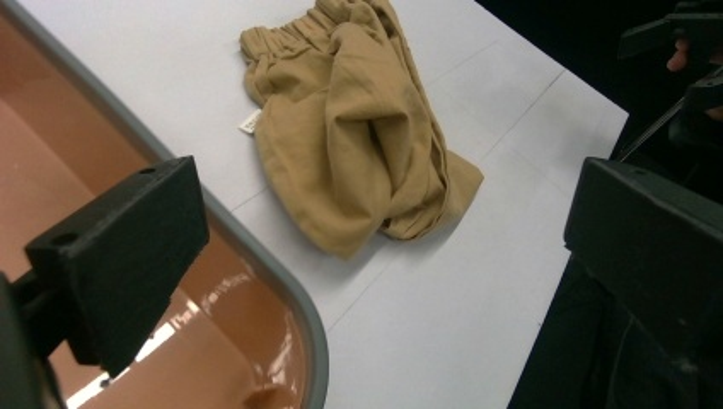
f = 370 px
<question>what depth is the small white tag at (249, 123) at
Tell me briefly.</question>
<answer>Depth: 269mm.</answer>
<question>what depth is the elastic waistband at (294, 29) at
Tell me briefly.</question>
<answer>Depth: 317mm.</answer>
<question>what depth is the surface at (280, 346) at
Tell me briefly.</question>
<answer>Depth: 142mm.</answer>
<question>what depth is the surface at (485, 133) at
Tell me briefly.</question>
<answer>Depth: 370mm.</answer>
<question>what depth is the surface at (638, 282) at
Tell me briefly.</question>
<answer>Depth: 69mm.</answer>
